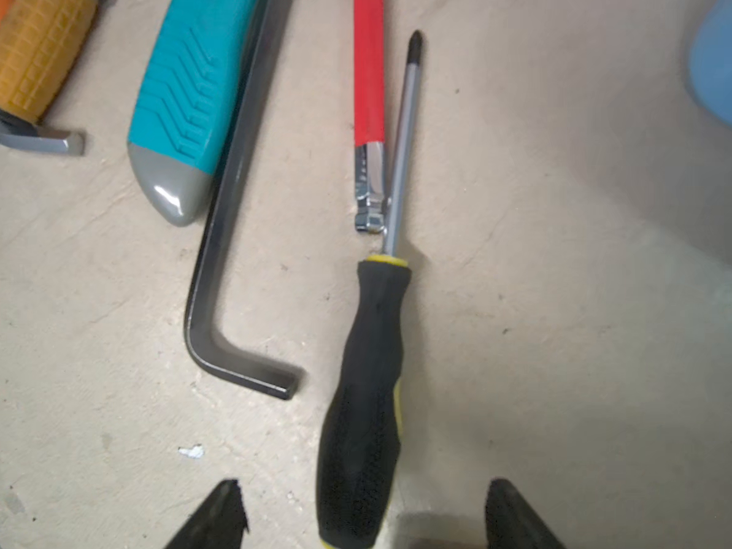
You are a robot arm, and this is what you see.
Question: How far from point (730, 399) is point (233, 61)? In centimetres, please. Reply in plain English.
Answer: Point (233, 61) and point (730, 399) are 18.9cm apart.

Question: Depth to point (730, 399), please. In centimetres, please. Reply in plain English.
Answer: The image puts point (730, 399) at a depth of 12.7cm.

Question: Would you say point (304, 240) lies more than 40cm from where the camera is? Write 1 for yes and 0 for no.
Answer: 0

